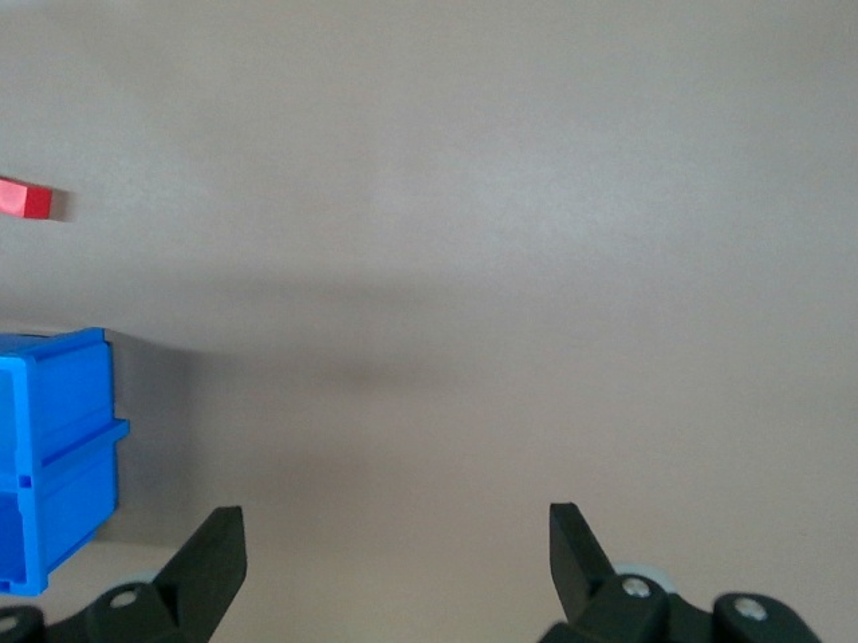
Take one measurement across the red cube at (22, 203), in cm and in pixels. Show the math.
Physical size: about 3.8 cm
Edges: (20, 217), (27, 183)
Apparent size = sqrt((27 - 20)^2 + (217 - 183)^2) = 35 px
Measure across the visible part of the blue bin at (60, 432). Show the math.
Physical size: about 24.9 cm
Edges: (64, 335), (64, 560)
Apparent size = 560 - 335 = 225 px
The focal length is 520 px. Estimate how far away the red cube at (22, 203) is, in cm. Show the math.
Distance from the camera = focal length * physical size / apparent size = 520 * 3.8 / 35 = 56.5 cm
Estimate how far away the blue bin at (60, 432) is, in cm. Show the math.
Distance from the camera = focal length * physical size / apparent size = 520 * 24.9 / 225 = 57.5 cm
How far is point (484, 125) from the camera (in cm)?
56.4
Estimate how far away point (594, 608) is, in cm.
10.0
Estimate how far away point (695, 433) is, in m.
0.61
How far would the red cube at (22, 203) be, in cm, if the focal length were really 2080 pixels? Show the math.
Distance from the camera = focal length * physical size / apparent size = 2080 * 3.8 / 35 = 225.8 cm
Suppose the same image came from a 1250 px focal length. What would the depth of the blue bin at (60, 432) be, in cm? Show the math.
Distance from the camera = focal length * physical size / apparent size = 1250 * 24.9 / 225 = 138.3 cm
